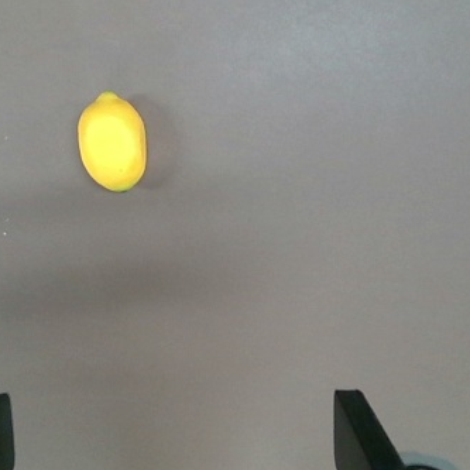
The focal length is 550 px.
To line the gripper up with the lemon @ [110, 126], it should move 73 millimetres left and 89 millimetres up.
